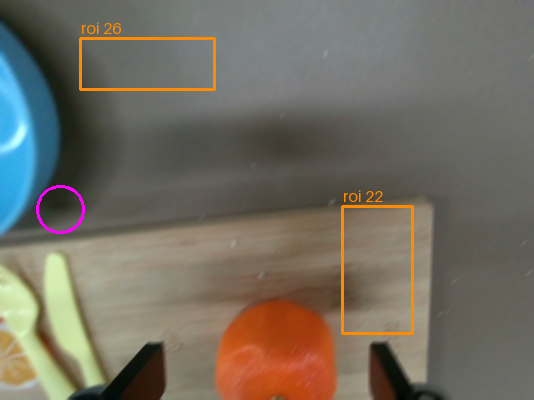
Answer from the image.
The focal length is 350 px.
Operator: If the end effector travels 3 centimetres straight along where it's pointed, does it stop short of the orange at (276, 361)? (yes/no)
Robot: No.
